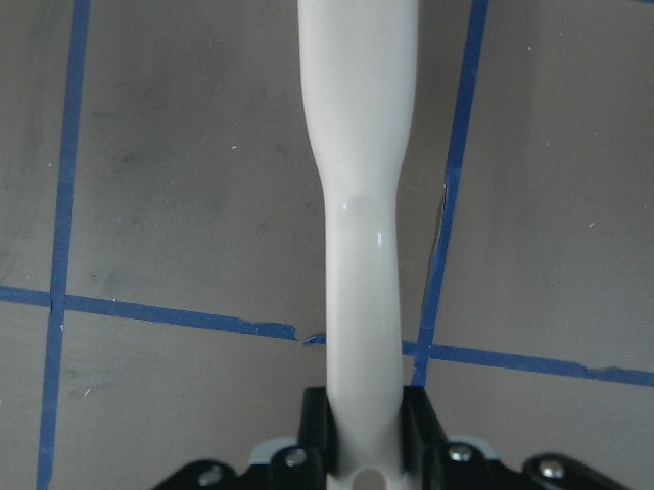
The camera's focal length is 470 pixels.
Input: does the spot at pixel (483, 34) exceed 6 inches in distance from the camera
Output: yes
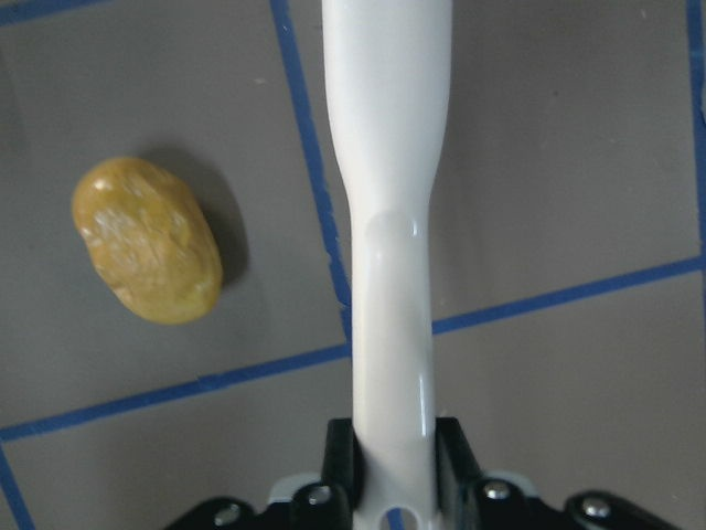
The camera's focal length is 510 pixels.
Input: does the spot at pixel (614, 501) exceed 9 inches in distance from the camera
Output: no
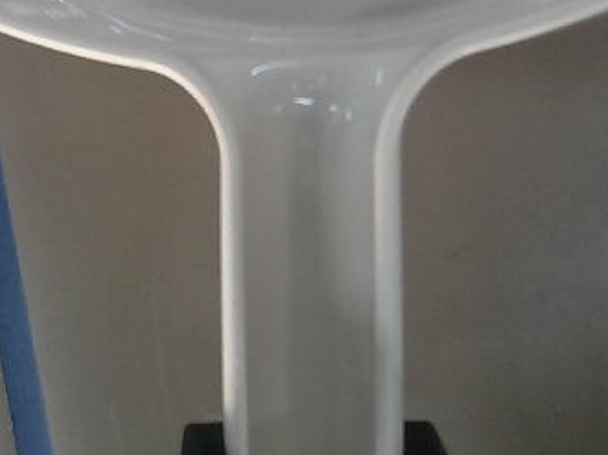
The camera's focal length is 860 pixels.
Input: does the spot at pixel (81, 321) exceed 5 inches in distance from the camera
Output: yes
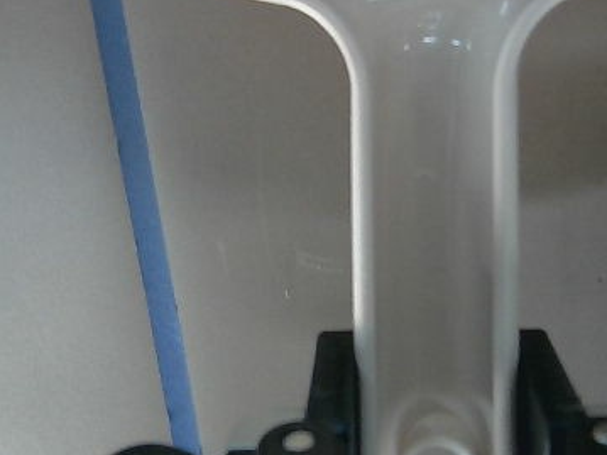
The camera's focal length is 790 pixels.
Input: does the spot at pixel (513, 119) exceed 4 inches in distance from the camera
Output: yes
